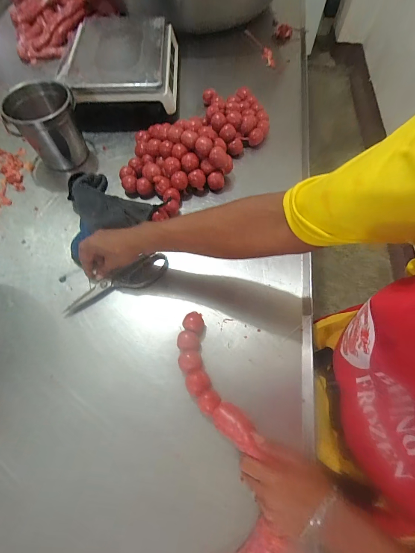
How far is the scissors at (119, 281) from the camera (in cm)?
50.1
